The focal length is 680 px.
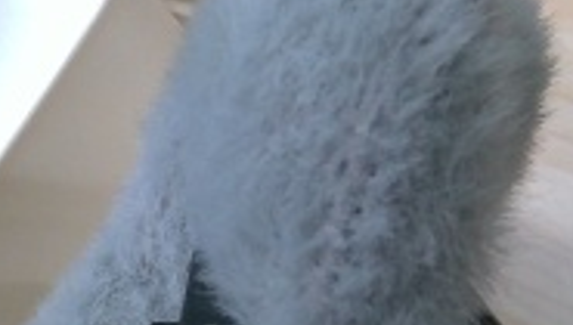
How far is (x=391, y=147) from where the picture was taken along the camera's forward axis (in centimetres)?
7.3

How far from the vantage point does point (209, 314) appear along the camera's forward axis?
0.081 meters

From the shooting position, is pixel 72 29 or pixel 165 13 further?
pixel 72 29

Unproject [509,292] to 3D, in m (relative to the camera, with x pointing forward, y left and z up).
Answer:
(0.221, -0.073, -0.043)

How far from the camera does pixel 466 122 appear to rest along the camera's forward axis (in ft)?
0.246

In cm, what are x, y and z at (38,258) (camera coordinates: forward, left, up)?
(29.6, 11.2, -4.3)

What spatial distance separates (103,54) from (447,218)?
24.0 centimetres

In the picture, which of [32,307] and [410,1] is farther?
[32,307]

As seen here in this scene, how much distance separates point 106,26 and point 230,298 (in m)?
0.231

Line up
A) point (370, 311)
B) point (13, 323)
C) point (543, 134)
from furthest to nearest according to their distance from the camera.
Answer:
point (13, 323) → point (543, 134) → point (370, 311)

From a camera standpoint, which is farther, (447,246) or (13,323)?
(13,323)

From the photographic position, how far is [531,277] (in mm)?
220

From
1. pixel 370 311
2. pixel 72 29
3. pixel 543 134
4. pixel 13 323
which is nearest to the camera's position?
pixel 370 311

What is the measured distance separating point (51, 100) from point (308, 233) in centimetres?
22.7

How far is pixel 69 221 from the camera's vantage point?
30.1 centimetres

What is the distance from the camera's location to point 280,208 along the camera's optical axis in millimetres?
77

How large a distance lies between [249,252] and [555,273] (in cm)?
16.6

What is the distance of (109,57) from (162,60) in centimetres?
2.9

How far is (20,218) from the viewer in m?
0.282

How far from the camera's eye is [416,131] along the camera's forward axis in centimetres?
7.4

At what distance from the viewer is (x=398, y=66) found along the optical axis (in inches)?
2.92

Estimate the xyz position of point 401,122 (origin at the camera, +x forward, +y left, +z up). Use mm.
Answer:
(74, -12, 4)

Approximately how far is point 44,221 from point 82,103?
5.5 cm
